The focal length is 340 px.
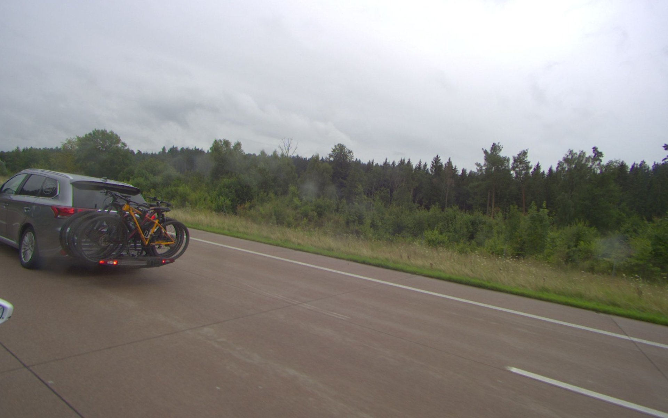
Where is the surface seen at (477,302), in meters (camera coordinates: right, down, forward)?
(3.33, 1.91, 8.07)

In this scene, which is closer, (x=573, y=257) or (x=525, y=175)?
(x=573, y=257)

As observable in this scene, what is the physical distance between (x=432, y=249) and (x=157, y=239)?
19.9m

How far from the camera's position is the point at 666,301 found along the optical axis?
12.7 meters

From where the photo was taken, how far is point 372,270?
36.7 ft

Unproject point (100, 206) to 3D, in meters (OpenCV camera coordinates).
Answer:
(-3.22, -0.16, 4.71)

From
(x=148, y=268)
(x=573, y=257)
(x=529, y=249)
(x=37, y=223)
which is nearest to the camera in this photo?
(x=148, y=268)

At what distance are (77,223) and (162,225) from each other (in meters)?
1.47

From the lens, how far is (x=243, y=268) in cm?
846

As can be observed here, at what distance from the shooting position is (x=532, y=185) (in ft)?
232

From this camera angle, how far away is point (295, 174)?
75.0m

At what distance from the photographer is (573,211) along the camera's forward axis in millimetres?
62083

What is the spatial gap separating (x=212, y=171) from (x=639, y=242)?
2484 inches

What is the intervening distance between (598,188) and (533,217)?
4498cm

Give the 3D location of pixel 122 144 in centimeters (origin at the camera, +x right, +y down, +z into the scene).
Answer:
(-4928, -1643, 7955)

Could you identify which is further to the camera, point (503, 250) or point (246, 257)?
point (503, 250)

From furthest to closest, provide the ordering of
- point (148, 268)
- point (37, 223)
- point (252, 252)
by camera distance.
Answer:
point (252, 252) > point (37, 223) > point (148, 268)

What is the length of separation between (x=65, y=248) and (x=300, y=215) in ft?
108

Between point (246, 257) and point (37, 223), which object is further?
point (246, 257)

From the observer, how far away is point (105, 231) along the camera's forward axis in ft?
15.1

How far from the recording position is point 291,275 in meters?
8.40

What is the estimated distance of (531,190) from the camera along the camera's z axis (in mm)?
69791

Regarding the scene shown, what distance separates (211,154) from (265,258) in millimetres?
65808
